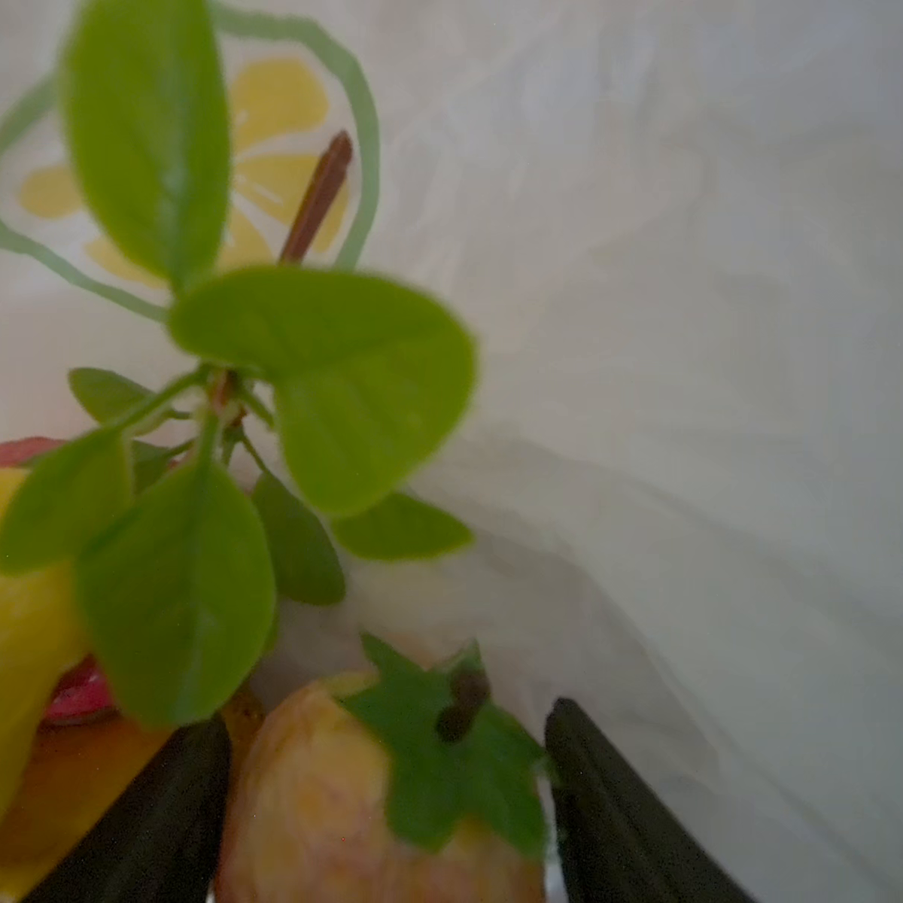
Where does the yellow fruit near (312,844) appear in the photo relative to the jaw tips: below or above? below
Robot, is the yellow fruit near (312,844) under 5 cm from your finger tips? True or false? true
